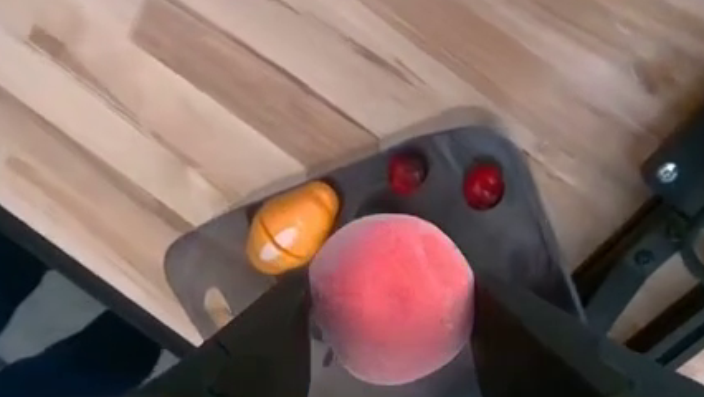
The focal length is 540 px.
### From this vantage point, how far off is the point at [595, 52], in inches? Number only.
10.8

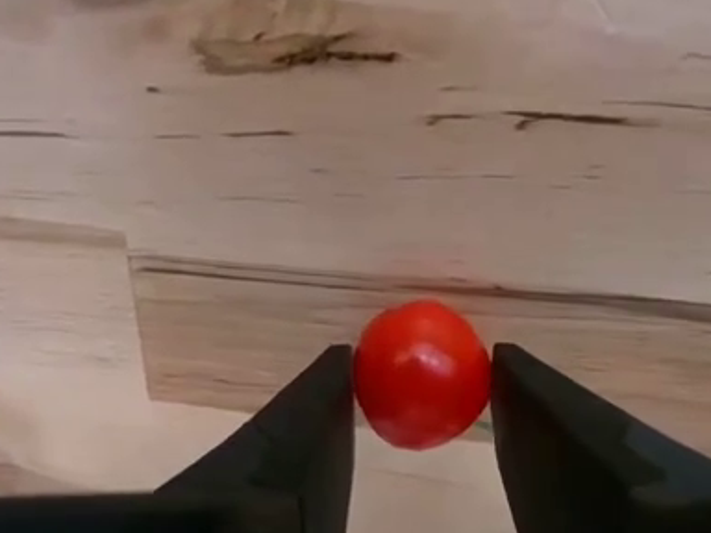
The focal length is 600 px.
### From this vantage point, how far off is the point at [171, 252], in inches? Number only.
4.4

